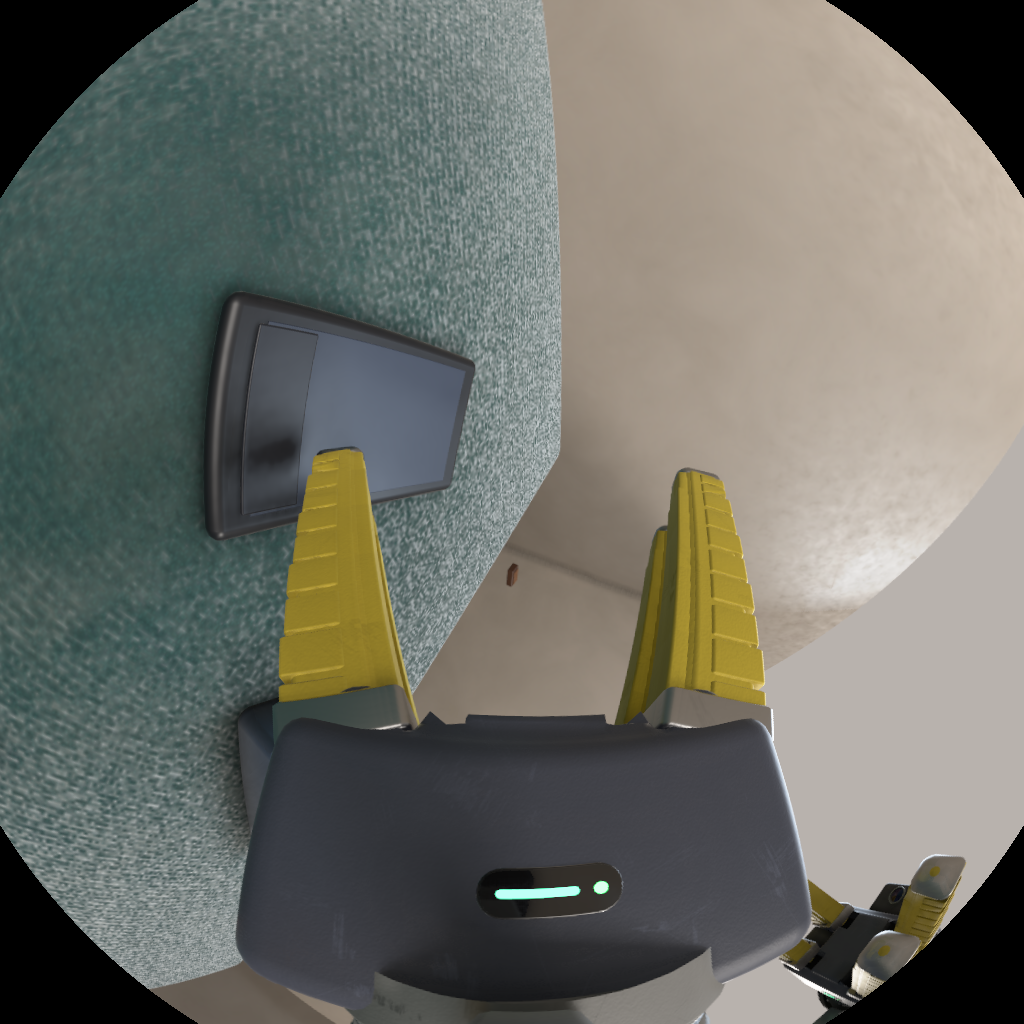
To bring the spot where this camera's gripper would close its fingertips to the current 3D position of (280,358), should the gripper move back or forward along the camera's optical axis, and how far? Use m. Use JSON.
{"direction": "back", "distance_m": 0.041}

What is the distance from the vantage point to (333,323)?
0.12 metres

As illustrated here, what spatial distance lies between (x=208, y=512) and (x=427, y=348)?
0.14 meters

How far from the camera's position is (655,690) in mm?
66

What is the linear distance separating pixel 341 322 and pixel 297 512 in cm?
8.4

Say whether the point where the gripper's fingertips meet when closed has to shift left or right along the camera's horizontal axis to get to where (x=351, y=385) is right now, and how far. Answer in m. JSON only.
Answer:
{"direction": "left", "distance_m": 0.075}

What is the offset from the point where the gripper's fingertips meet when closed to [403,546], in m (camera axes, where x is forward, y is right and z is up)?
(0.099, -0.080, -0.029)

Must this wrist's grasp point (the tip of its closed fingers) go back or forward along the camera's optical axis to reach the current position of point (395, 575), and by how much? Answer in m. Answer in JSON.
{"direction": "forward", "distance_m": 0.100}

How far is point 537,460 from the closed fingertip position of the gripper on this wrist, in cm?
31.1

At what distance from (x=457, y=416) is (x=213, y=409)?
15.9 centimetres

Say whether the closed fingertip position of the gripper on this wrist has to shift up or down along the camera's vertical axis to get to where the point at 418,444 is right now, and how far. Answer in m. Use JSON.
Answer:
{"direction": "up", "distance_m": 0.034}

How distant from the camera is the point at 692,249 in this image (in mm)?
545

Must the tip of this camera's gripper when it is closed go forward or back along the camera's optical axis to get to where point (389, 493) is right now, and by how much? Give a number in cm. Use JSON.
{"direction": "forward", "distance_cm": 4.9}

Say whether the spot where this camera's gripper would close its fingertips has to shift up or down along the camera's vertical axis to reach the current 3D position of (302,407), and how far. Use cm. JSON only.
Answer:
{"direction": "up", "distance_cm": 3.6}

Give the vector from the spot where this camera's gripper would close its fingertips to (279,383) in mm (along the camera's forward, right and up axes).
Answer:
(-37, -90, 43)

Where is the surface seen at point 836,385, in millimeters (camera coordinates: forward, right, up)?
(562, 751, 293)

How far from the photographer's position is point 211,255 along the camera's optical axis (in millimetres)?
71

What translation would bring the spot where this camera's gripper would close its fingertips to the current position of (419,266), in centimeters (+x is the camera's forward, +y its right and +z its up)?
(1.8, -5.5, 13.1)

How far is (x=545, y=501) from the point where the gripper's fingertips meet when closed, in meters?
1.28

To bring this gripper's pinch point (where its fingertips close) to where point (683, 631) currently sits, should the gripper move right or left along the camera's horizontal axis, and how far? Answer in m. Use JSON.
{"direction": "right", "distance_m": 0.035}
